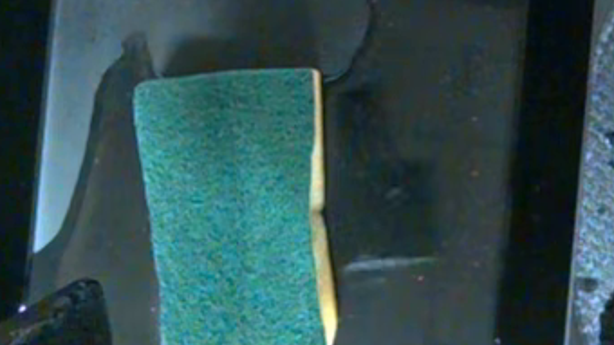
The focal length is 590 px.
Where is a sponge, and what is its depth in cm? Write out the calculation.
Location: (230, 138)
Endpoints: (151, 225), (321, 212)
Size in the image = √((321 - 151)² + (225 - 212)²) = 170 px
Physical size ≈ 5.1 cm
Depth = focal length × physical size / size in the image = 590 × 5.1 / 170 = 17.7 cm
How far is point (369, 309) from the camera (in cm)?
21.3
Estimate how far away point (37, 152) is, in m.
0.208
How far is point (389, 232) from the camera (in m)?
0.214
